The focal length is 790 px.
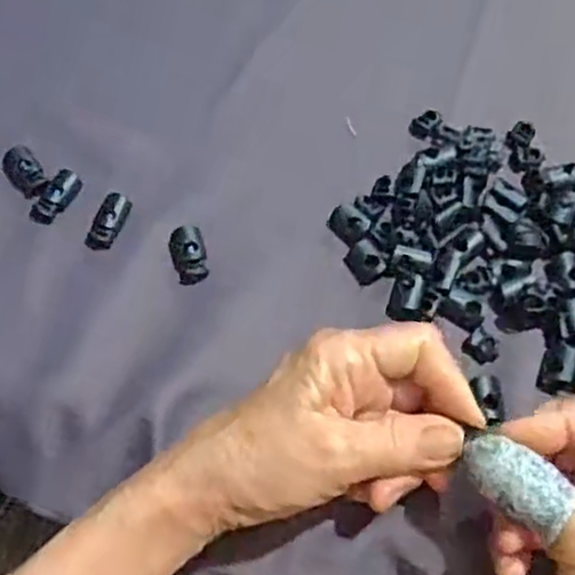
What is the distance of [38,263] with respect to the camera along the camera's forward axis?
1.311ft

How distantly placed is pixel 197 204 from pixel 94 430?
0.407ft

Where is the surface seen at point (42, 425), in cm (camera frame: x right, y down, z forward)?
(-11.3, 6.3, 37.1)

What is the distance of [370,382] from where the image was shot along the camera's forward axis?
31.3cm

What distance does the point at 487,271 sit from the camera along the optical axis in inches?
15.28

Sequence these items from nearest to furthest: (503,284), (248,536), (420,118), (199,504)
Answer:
(199,504), (248,536), (503,284), (420,118)

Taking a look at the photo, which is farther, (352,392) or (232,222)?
(232,222)

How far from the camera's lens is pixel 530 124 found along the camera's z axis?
16.82 inches

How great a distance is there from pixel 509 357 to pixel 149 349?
0.168 metres

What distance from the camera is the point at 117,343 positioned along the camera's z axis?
0.380m

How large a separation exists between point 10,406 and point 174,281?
9.6 cm

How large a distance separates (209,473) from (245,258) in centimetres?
13.2

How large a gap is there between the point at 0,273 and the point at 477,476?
248mm

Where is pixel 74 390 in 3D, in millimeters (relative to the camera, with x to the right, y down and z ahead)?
(-98, 47, 370)

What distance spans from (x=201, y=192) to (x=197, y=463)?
16.3 centimetres

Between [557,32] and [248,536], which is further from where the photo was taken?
[557,32]

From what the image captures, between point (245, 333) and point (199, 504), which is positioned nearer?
point (199, 504)

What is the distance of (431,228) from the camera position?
1.296 feet

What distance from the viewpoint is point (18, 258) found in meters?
0.400

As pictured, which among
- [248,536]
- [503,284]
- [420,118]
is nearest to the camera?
[248,536]

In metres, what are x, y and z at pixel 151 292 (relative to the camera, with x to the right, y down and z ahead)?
(-0.067, 0.002, 0.391)

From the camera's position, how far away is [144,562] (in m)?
0.299

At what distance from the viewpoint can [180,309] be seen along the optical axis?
38.6 centimetres
